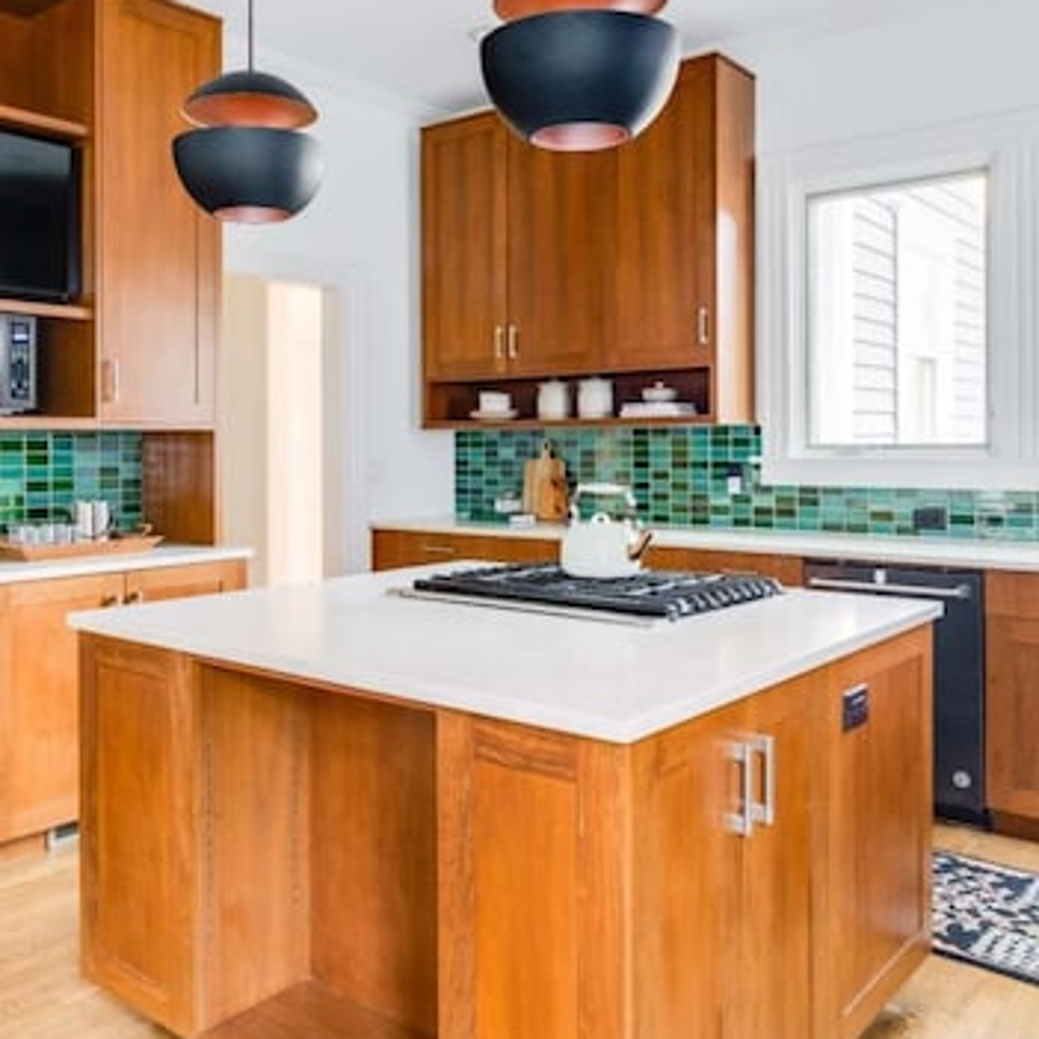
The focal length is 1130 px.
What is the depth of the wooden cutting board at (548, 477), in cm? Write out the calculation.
Endpoints: (548, 441), (543, 523)
Actual size ≈ 36.2 cm
Apparent size = √((548 − 543)² + (523 − 441)²) = 82 px
Distance from the camera = focal length × actual size ÷ apparent size = 1130 × 36.2 ÷ 82 = 498.9 cm
